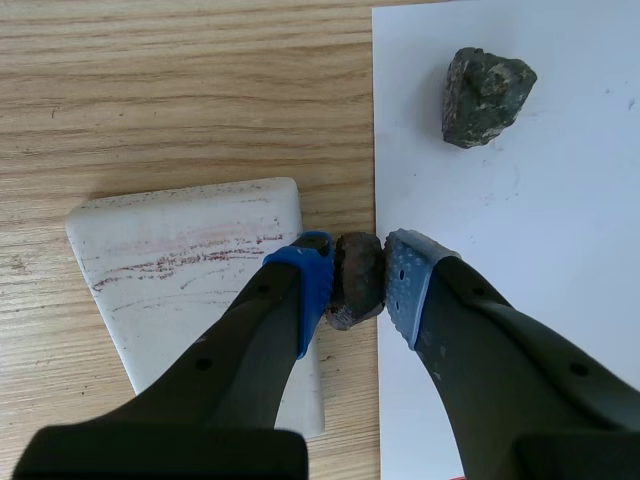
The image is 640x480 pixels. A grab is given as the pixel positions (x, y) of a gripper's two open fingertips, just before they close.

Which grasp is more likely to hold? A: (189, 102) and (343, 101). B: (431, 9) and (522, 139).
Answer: B

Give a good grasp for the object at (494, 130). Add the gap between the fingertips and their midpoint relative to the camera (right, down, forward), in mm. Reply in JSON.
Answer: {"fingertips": [[402, 99], [536, 102]], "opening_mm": 38, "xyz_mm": [40, -39, 105]}

